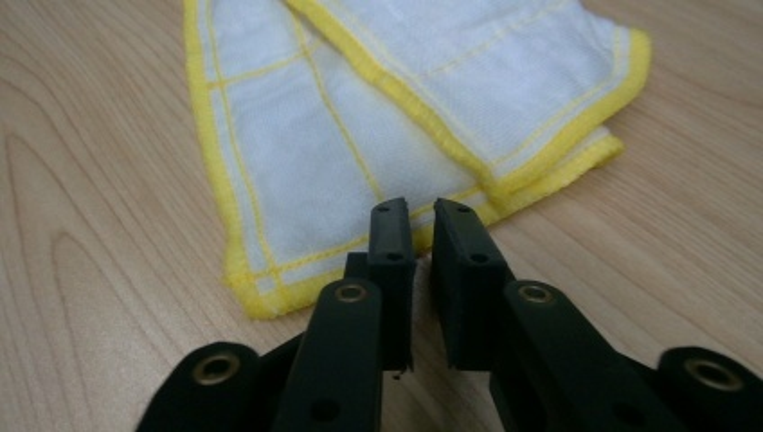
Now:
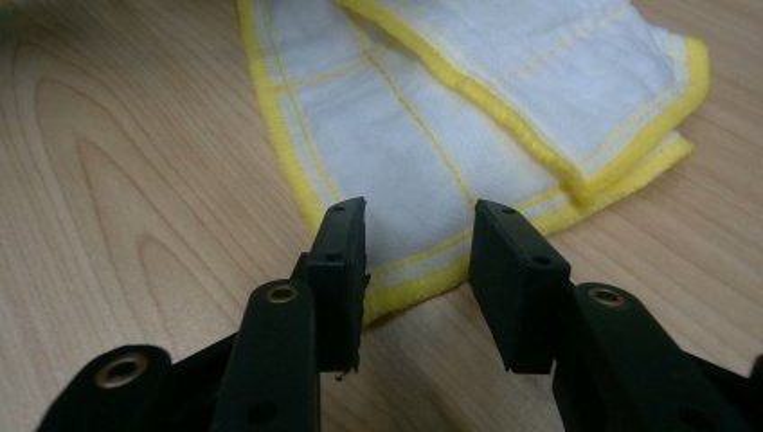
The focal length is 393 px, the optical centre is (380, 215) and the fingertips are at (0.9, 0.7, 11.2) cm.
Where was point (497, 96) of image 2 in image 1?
[414, 92]
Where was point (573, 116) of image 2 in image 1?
[494, 112]
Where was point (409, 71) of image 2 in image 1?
[334, 66]
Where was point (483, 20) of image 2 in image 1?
[411, 14]
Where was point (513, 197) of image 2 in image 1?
[426, 195]
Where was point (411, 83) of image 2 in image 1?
[334, 79]
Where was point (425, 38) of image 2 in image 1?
[350, 33]
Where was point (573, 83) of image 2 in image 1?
[500, 78]
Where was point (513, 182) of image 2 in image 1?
[426, 180]
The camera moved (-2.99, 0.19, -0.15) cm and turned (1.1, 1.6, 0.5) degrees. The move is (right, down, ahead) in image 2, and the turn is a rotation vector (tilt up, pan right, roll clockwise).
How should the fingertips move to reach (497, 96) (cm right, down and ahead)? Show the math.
In image 1: (414, 92)
Lens distortion: small
Corrected for the turn = (414, 92) rotated by (-1.1, -1.6, -0.5) degrees = (402, 100)
Disparity in x = 402 - 497 = -95 px
Pixels from centre = 402 - 380 = 22 px
Depth = (focal length * move right - pixels from centre * move ahead) / disparity = (393 * (-2.99) - 22 * (-0.15)) / (-95) = (-1175.07 - (-3.3)) / (-95) = -1171.77 / (-95) = 12.3 cm
Right of the camera = (x - centre x) * depth / focal length = (497 - 380) * 12.3 / 393 = 3.7 cm
Down from the camera = (y - centre y) * depth / focal length = (96 - 215) * 12.3 / 393 = -3.7 cm
Offset = (right, down, depth) - fingertips = (3.7, -3.7, 12.3) - (0.9, 0.7, 11.2) = (2.8, -4.4, 1.1) cm
If I closed now, would that point be between the fingertips? no
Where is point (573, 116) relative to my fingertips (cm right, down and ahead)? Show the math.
In image 1: (494, 112)
Lens distortion: small
Corrected for the turn = (494, 112) rotated by (-1.1, -1.6, -0.5) degrees = (481, 120)
Disparity in x = 481 - 573 = -92 px
Pixels from centre = 481 - 380 = 101 px
Depth = (focal length * move right - pixels from centre * move ahead) / disparity = (393 * (-2.99) - 101 * (-0.15)) / (-92) = (-1175.07 - (-15.15)) / (-92) = -1159.92 / (-92) = 12.6 cm
Right of the camera = (x - centre x) * depth / focal length = (573 - 380) * 12.6 / 393 = 6.2 cm
Down from the camera = (y - centre y) * depth / focal length = (116 - 215) * 12.6 / 393 = -3.2 cm
Offset = (right, down, depth) - fingertips = (6.2, -3.2, 12.6) - (0.9, 0.7, 11.2) = (5.3, -3.9, 1.4) cm
If I closed now, would that point be between the fingertips? no
